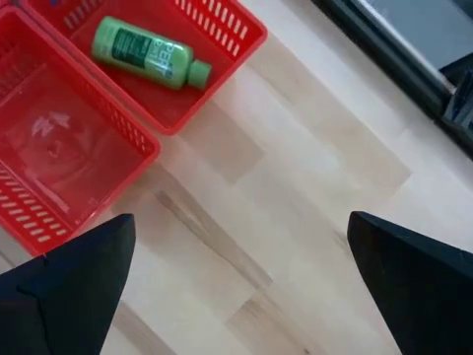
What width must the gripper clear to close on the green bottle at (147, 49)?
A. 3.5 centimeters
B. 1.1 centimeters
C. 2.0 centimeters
A
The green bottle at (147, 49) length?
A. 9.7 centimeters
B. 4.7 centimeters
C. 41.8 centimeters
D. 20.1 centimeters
A
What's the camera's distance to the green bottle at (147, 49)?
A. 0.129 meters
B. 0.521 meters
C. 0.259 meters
C
